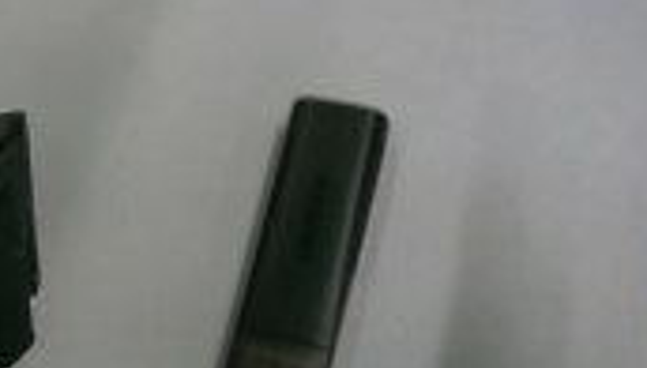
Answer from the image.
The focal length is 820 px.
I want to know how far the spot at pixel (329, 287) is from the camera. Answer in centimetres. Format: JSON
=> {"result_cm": 13.5}
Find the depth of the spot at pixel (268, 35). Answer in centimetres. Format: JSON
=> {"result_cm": 16.8}
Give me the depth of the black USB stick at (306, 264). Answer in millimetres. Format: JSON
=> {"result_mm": 137}
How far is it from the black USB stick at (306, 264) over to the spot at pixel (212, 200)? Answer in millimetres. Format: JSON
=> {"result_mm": 25}
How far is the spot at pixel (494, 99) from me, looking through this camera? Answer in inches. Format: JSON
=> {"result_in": 6.3}
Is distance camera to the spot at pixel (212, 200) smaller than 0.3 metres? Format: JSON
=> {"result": true}
